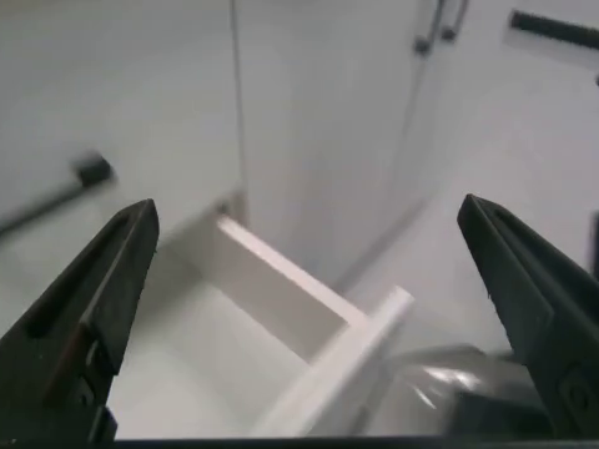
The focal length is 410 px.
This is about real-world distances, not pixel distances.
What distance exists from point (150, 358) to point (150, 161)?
0.916 feet

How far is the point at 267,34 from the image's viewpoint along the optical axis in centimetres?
35.8

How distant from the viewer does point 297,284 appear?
15.70 inches

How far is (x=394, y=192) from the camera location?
0.883m

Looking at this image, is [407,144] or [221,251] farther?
[407,144]

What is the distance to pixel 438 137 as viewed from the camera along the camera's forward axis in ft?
3.068

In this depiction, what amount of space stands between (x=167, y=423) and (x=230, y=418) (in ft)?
0.221

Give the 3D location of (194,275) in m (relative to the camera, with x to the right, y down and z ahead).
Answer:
(-0.152, 0.071, 0.579)

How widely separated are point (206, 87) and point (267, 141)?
110 millimetres

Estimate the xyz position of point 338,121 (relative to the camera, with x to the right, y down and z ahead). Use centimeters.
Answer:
(4.7, -13.2, 53.2)

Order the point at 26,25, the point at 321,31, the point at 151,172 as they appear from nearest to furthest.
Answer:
the point at 26,25 < the point at 151,172 < the point at 321,31

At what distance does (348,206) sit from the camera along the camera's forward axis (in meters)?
0.706

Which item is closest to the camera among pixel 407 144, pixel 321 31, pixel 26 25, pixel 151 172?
pixel 26 25

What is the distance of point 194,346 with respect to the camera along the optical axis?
0.504 meters

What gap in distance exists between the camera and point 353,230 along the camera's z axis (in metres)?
0.786

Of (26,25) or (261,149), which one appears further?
(261,149)

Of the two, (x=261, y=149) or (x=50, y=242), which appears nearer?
(x=50, y=242)

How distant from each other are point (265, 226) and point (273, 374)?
6.99 inches

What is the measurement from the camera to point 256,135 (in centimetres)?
41.2

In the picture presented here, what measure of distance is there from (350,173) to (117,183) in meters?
0.400

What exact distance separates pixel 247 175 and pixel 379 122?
29.2cm

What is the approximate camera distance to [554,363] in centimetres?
9.0

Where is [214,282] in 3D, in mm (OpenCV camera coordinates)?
(-117, 77, 549)
